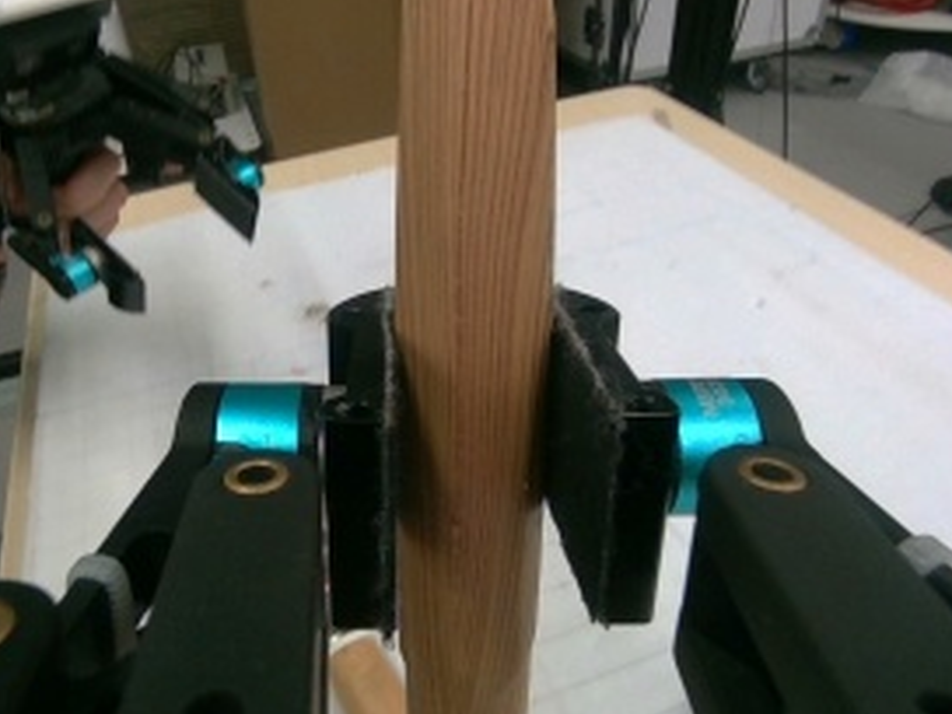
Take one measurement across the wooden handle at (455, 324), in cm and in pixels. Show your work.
Physical size ≈ 1.7 cm
Opposite edges: (398, 323), (549, 326)
Apparent size = sqrt((549 - 398)^2 + (326 - 323)^2) = 151 px
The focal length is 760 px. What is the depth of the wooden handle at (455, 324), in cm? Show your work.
Depth = focal length * physical size / apparent size = 760 * 1.7 / 151 = 8.6 cm
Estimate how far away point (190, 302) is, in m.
0.499
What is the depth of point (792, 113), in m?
2.185
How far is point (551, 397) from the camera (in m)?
0.092
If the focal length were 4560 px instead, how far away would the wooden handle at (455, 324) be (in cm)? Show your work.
Depth = focal length * physical size / apparent size = 4560 * 1.7 / 151 = 51.3 cm
